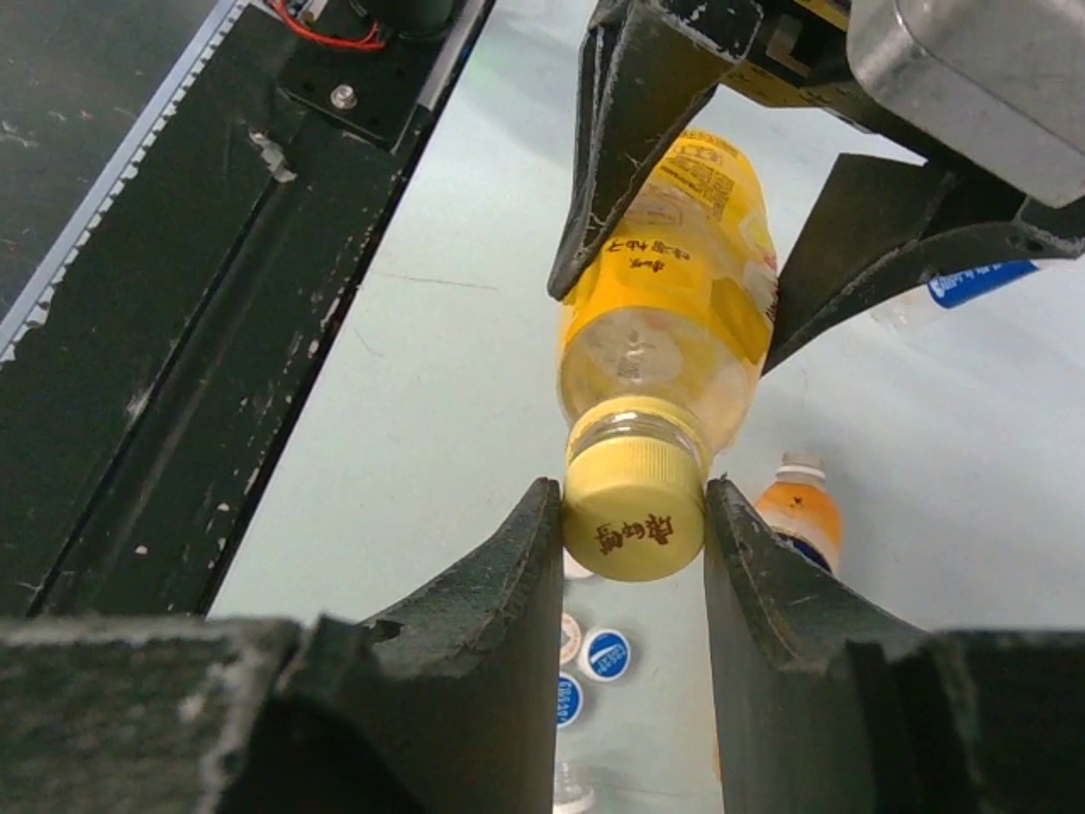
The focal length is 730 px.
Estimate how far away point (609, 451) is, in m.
0.14
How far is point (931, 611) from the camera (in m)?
0.55
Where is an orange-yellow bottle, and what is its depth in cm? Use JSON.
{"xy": [799, 512], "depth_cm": 44.7}
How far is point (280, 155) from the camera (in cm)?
41.3
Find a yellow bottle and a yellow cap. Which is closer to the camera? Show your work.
Yellow bottle: pixel (670, 304), depth ≈ 17.8 cm
Yellow cap: pixel (634, 475), depth ≈ 13.1 cm
Compare the depths: 13.1 < 17.8
Answer: yellow cap
